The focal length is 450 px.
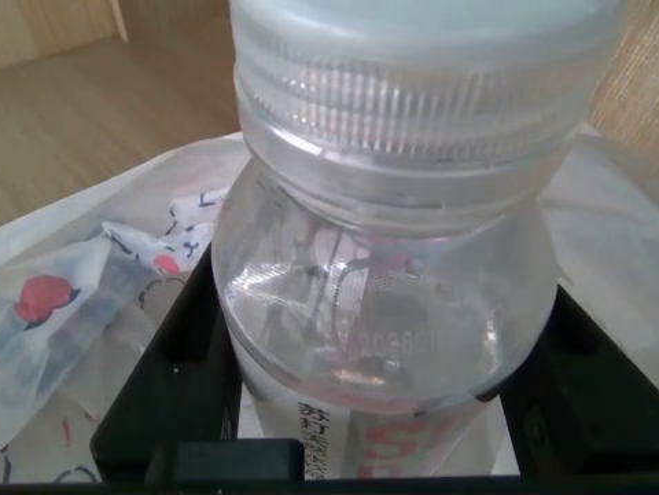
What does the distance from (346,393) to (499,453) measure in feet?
0.49

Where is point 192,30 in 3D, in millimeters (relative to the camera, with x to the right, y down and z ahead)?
(-137, -216, 442)

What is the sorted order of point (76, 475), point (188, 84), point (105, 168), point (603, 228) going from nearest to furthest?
point (603, 228) < point (76, 475) < point (105, 168) < point (188, 84)

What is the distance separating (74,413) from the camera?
189 millimetres

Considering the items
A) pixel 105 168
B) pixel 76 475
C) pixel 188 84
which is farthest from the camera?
pixel 188 84

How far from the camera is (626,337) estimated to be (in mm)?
135

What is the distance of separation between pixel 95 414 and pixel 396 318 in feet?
0.58

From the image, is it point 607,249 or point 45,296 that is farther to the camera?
point 45,296

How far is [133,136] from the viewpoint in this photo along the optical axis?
338 mm

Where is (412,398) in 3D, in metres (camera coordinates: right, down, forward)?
(0.013, 0.024, 0.072)

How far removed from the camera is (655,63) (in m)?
0.25

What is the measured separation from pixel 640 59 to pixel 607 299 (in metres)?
0.19

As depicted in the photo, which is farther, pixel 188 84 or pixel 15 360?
pixel 188 84

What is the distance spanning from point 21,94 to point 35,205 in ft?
0.47

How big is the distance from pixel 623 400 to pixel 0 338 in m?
0.21

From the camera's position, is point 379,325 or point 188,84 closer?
point 379,325

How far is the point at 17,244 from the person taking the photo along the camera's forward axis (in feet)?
0.58

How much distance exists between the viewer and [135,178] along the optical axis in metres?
0.20

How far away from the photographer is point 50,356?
191 mm

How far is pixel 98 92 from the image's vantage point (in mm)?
373

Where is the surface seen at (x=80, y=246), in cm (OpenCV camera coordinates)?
(-10.7, 0.0, 18.9)

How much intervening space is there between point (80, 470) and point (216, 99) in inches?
11.25

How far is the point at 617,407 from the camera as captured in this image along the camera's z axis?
0.07 metres
